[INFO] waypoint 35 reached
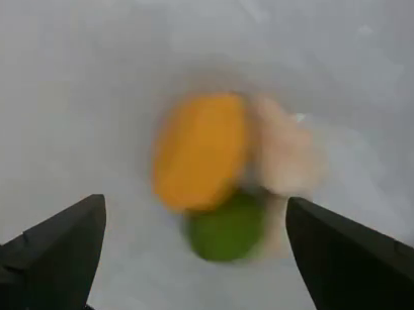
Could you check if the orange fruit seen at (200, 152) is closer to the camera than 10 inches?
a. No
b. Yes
b
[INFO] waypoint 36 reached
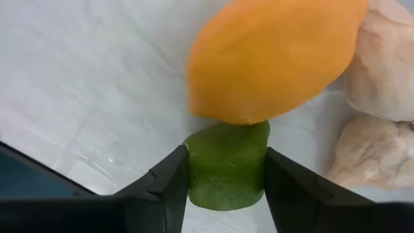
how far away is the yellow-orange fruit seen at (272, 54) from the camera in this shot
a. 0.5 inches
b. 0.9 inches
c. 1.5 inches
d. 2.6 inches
d
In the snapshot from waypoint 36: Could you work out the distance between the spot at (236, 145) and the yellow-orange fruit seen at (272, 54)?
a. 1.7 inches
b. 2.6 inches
a
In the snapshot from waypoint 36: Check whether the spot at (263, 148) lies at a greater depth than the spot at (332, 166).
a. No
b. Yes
a
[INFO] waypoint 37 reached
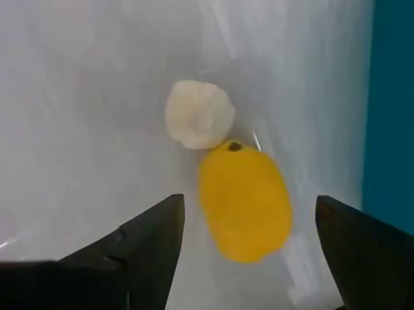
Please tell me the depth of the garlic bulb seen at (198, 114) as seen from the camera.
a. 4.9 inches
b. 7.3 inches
a
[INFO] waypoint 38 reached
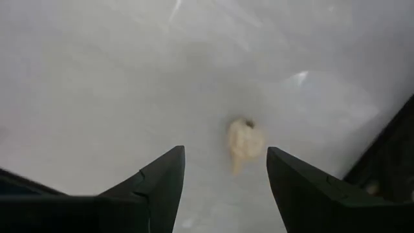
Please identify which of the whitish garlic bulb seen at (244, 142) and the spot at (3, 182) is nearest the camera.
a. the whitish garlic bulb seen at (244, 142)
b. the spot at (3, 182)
a
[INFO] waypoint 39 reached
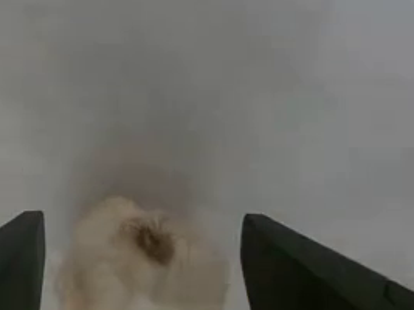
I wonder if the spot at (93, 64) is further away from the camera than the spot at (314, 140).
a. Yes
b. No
b
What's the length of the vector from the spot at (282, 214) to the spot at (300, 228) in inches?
0.3 inches
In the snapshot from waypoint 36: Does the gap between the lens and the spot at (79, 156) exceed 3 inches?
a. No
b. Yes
b
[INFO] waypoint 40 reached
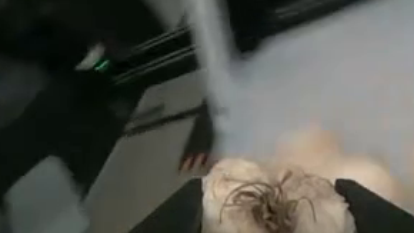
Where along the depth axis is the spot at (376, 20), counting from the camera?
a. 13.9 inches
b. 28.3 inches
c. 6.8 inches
a
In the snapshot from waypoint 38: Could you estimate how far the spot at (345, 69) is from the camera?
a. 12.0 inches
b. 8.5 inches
b
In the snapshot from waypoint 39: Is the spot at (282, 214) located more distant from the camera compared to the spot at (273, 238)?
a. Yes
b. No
a
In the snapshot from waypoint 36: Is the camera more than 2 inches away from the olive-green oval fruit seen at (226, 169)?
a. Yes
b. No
a
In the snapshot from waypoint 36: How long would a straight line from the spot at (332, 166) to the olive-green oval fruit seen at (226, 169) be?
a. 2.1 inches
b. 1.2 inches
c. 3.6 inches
c
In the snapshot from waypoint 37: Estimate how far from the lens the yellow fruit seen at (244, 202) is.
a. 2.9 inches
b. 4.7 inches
b
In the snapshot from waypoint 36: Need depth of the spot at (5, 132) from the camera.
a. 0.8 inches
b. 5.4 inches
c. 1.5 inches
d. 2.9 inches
b
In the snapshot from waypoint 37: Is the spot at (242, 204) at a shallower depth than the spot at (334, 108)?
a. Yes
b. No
a
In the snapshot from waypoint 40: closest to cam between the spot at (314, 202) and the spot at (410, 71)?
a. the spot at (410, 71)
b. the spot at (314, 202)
b
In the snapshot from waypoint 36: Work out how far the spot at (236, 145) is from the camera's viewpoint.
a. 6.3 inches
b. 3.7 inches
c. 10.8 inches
b
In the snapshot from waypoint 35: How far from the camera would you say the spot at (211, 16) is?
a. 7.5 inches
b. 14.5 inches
a
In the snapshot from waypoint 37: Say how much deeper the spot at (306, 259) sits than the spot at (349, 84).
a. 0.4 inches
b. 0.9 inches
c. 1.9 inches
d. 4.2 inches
c
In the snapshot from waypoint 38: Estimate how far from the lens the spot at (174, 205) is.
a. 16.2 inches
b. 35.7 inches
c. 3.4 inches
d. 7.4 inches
c
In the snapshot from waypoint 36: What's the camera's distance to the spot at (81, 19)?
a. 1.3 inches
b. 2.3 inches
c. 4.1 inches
c
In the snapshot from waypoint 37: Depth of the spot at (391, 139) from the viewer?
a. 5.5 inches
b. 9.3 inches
a
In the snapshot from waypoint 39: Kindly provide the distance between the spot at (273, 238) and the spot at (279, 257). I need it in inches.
0.2 inches
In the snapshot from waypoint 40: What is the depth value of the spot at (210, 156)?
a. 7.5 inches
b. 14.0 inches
b
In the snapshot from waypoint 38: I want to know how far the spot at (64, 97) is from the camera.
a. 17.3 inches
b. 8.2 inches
b
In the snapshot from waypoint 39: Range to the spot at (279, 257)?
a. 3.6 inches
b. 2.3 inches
a
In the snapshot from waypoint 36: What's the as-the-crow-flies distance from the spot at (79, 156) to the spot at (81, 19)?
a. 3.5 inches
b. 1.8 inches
a
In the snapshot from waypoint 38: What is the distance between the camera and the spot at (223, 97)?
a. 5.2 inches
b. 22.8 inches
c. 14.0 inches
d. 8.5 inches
d
